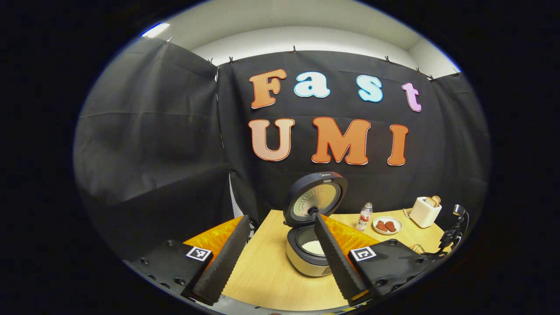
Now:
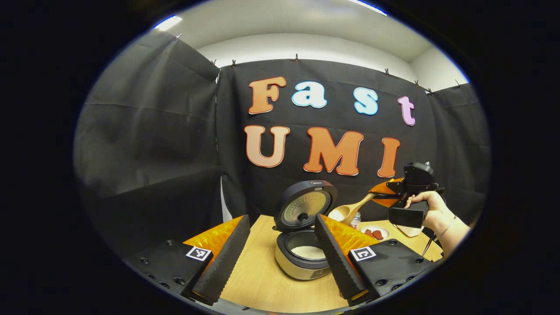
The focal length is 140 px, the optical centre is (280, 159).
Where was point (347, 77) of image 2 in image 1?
[348, 65]
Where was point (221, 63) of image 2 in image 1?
[218, 61]
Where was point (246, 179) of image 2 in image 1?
[255, 174]
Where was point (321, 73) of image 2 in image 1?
[321, 63]
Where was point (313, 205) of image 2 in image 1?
[322, 198]
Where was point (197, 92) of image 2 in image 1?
[197, 91]
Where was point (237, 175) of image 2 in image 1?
[245, 171]
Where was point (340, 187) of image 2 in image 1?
[350, 178]
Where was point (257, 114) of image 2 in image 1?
[260, 108]
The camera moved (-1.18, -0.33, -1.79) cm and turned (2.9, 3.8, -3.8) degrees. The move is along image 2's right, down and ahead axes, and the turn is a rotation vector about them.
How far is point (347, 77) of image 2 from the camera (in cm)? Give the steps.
Match in image 1: (348, 65)
Lens distortion: too large to triangulate
Estimated depth ~ 76.6 cm
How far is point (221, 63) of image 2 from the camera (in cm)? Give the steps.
Match in image 1: (218, 61)
Lens distortion: too large to triangulate
Estimated depth ~ 90.5 cm
